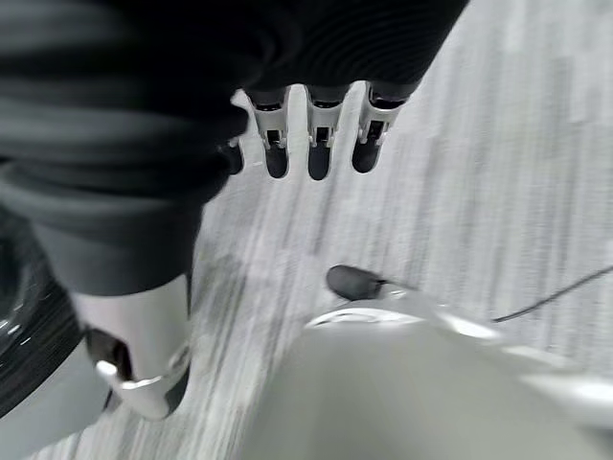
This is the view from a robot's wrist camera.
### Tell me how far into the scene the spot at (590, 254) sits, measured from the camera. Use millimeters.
Depth: 522 millimeters.

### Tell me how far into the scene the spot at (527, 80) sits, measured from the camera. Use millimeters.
Depth: 595 millimeters.

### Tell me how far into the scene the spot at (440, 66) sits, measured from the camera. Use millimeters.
Depth: 622 millimeters.

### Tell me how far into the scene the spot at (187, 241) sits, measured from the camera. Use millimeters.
Depth: 65 millimeters.

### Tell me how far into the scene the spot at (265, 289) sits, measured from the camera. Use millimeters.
Depth: 604 millimeters.

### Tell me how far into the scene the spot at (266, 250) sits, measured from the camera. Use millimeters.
Depth: 618 millimeters.

